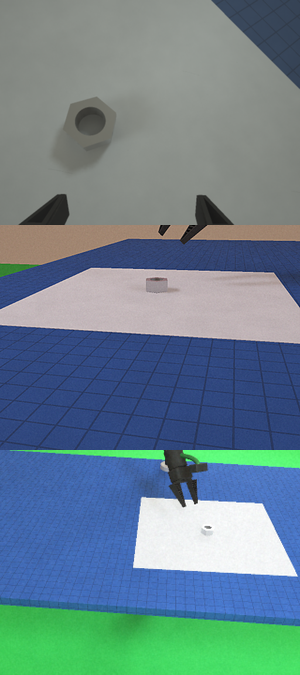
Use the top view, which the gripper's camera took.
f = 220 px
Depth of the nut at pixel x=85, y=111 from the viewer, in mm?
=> 187 millimeters
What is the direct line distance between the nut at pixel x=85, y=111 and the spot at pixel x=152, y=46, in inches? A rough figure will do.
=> 4 inches
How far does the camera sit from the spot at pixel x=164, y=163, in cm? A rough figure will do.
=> 20 centimeters
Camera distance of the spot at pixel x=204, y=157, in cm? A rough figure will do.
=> 21 centimeters
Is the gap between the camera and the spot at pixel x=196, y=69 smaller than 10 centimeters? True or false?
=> False
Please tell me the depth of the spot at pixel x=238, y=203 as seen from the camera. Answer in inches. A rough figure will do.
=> 8 inches
